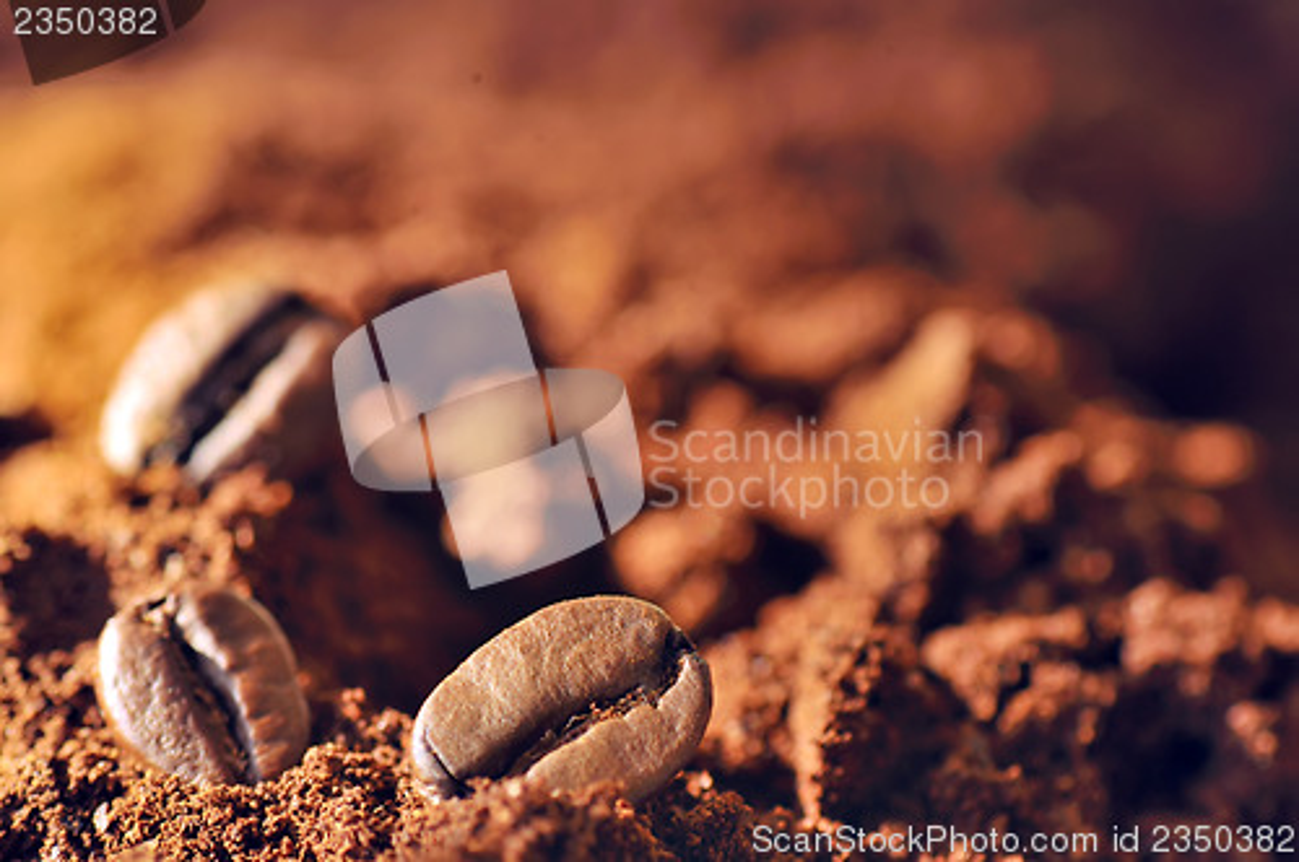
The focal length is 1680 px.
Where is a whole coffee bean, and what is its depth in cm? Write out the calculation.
Position in the image: (570, 702)
Endpoints: (411, 741), (707, 673)
Span in the image = √((707 − 411)² + (741 − 673)²) = 304 px
Actual span ≈ 1.0 cm
Depth = focal length × actual span / span in the image = 1680 × 1.0 / 304 = 5.5 cm
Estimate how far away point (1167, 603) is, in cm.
7.2
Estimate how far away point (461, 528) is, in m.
0.07
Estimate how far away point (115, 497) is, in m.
0.07
